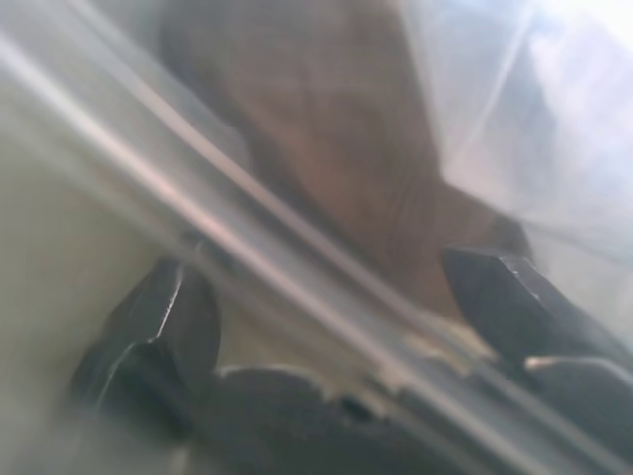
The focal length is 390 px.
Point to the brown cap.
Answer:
(336, 130)

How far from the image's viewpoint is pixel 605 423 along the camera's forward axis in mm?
57

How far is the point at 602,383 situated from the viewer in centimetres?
6.1

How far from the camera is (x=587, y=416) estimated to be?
0.059m

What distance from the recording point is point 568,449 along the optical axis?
57mm

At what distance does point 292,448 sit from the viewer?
0.054 metres

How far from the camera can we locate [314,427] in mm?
56

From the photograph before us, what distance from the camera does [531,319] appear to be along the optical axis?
0.072m

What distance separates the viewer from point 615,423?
5.6 cm
